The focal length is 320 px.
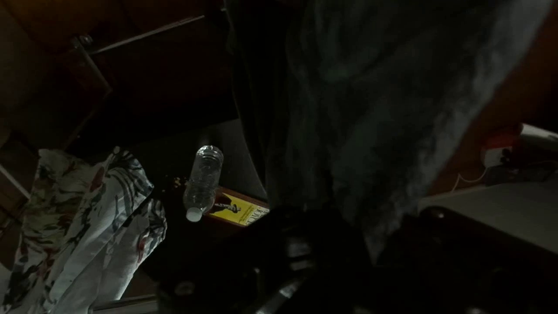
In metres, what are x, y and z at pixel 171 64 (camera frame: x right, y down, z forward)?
(-0.372, -0.317, 1.085)

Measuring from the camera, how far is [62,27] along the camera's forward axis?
1012 millimetres

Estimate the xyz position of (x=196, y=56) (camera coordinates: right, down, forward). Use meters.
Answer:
(-0.280, -0.341, 1.068)

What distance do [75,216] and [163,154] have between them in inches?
9.56

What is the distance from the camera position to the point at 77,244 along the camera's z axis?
0.478 meters

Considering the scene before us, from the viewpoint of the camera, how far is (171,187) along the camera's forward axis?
0.832 m

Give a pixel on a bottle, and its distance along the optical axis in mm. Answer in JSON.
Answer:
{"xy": [204, 183], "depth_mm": 678}

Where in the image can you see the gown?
[370, 109]

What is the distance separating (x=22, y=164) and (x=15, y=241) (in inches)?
15.79

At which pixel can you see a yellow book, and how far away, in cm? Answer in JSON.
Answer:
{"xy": [242, 211], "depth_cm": 87.3}

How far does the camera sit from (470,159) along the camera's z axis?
4.642 ft

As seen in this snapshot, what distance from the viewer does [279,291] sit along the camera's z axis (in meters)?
0.115

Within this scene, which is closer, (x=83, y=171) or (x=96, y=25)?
(x=83, y=171)

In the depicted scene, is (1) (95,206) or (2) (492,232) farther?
(1) (95,206)

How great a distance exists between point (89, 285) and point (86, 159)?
0.396m

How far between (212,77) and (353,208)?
1.061m

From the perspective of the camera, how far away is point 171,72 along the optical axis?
1102mm

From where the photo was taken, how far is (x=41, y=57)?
103.9 centimetres

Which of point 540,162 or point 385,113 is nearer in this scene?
point 385,113

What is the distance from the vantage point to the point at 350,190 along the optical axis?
0.146 metres
